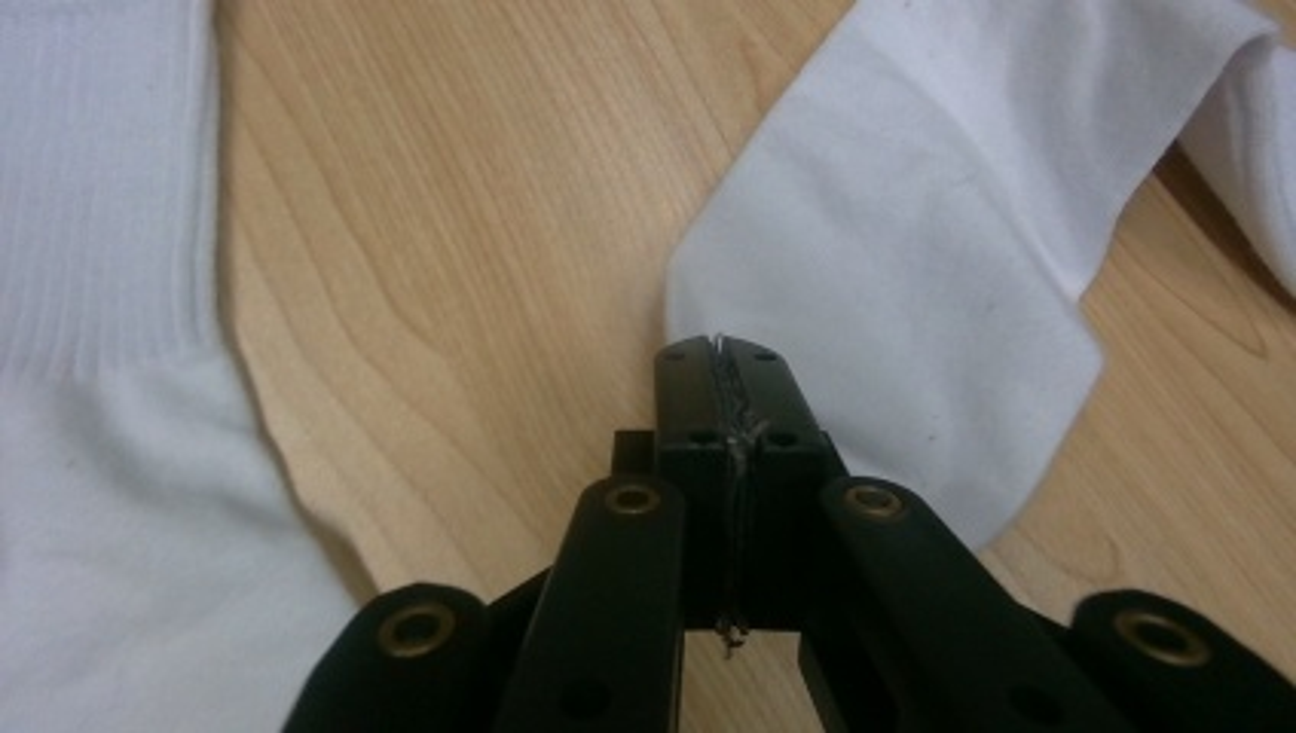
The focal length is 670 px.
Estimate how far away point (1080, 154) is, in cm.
14.0
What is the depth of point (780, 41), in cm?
15.8
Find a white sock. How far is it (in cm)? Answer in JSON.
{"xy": [894, 248], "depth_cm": 12.9}
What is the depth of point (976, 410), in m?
0.113
